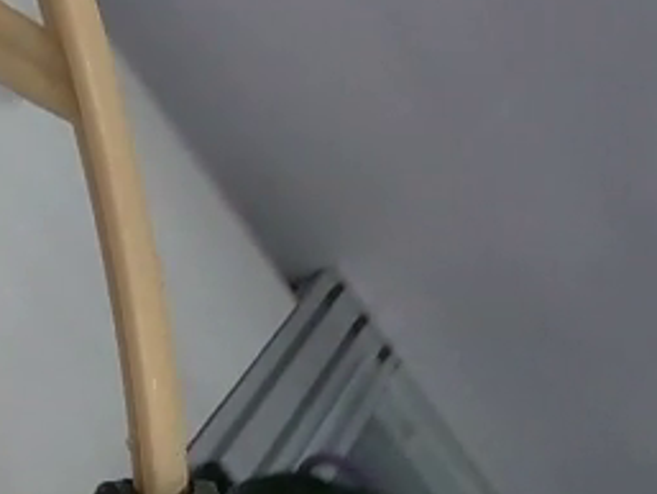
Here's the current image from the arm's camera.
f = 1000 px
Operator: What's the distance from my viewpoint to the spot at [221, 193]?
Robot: I'd estimate 727 mm.
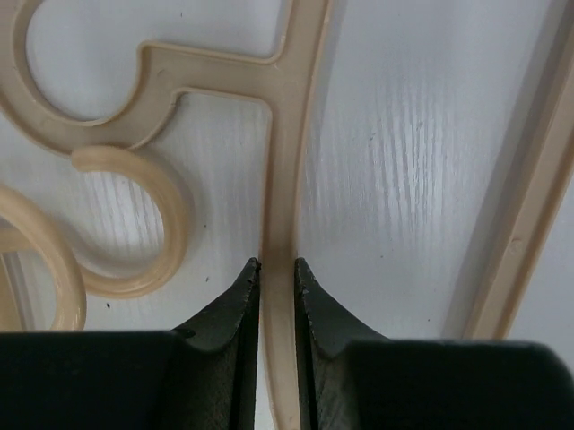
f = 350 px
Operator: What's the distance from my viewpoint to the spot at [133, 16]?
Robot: I'd estimate 131 mm.
